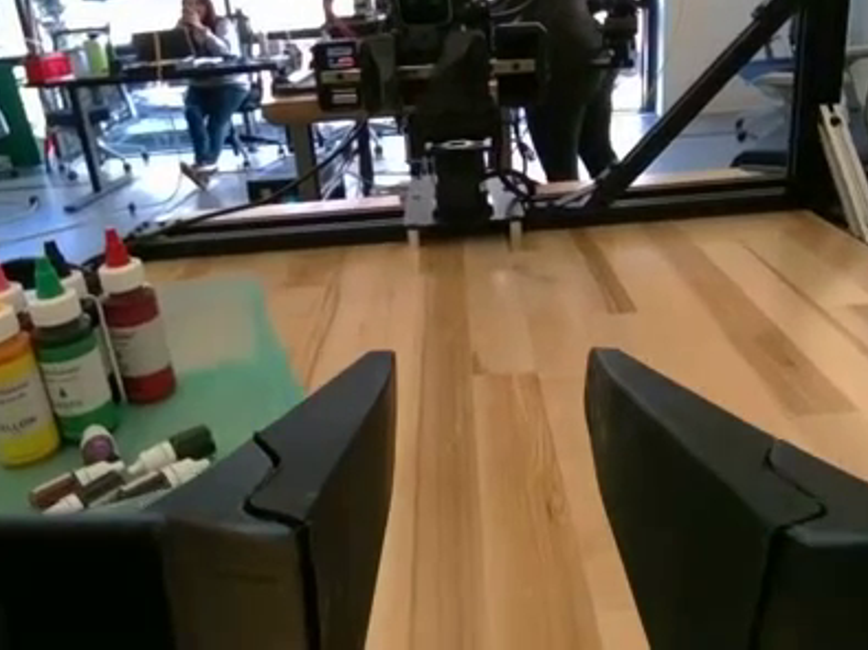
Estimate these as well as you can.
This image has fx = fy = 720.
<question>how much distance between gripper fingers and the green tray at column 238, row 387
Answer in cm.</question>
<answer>41.1 cm.</answer>
